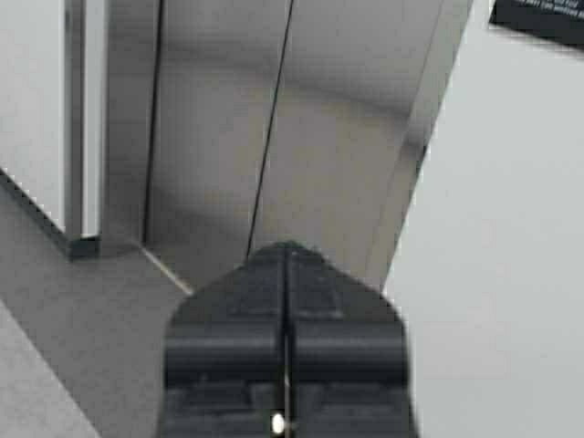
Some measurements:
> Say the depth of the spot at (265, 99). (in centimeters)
147.3 centimeters.
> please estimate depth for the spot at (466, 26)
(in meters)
0.808 meters.
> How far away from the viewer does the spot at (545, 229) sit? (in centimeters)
79.3 centimeters.
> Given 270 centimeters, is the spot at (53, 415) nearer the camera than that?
Yes.
